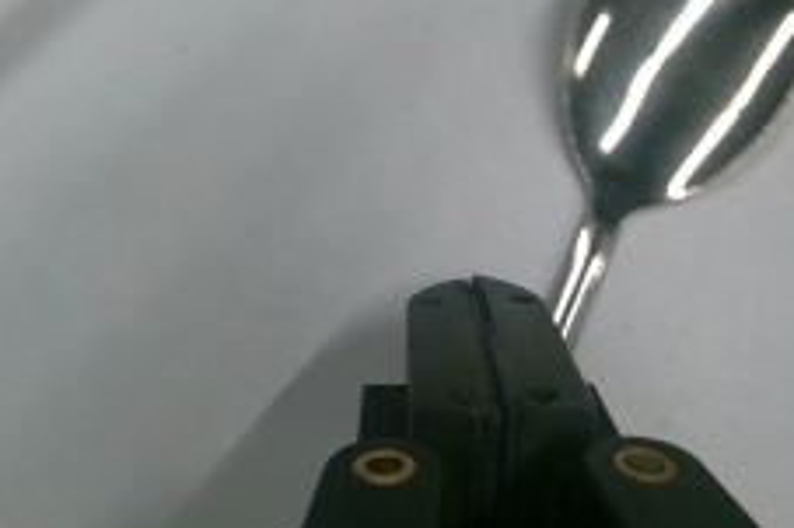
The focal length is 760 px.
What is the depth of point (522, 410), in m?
0.07
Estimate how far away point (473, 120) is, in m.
0.12
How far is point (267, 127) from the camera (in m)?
0.12
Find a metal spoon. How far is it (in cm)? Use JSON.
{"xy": [687, 47], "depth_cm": 11.1}
